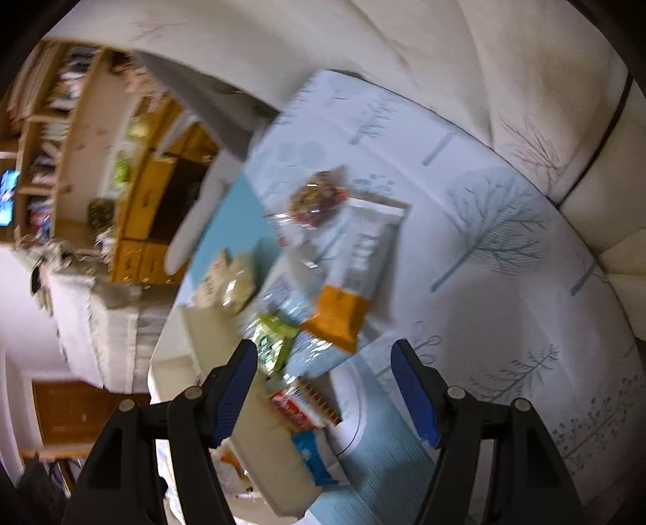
point [503, 340]/point [407, 162] farther from lens	point [407, 162]
camera depth of point [359, 121] (meters)	0.231
camera depth of point [291, 479] (meters)	0.213
sensor-to-point [362, 96] distance (meters)	0.227
estimated 3D distance, point [291, 479] to point [183, 426] (meters)	0.245
lens-to-point [183, 426] distance (meters)	0.056
